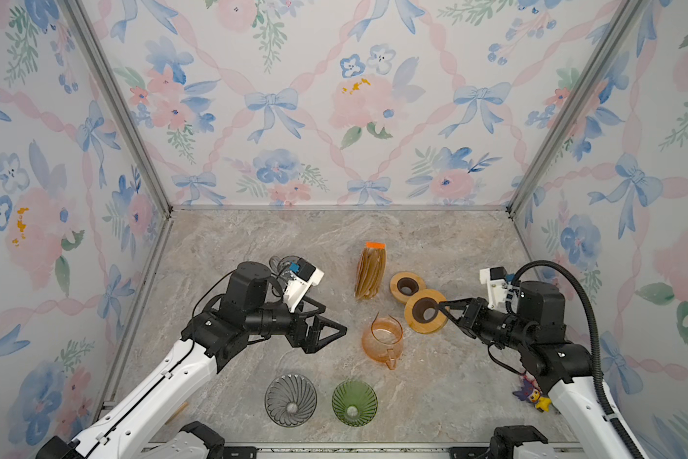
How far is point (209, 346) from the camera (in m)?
0.529
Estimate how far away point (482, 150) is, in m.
1.120
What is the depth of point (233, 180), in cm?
120.2
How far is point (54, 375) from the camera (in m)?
0.745
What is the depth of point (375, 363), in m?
0.903
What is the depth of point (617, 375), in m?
0.842
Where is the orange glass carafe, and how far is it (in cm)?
(380, 345), 95.2 cm
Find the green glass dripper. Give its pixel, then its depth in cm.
(354, 403), 82.1 cm
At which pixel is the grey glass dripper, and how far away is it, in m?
(291, 400), 0.823 m
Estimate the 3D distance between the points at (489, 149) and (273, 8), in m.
0.731
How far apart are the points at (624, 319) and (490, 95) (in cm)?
63.9
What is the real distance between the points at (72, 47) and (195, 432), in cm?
86.7
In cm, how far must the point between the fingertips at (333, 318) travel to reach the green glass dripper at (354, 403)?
24.4
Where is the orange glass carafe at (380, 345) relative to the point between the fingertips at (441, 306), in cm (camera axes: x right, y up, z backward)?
-10.0, -13.0, -17.6
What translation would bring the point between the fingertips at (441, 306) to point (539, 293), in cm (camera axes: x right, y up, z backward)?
9.5, 5.2, 18.9
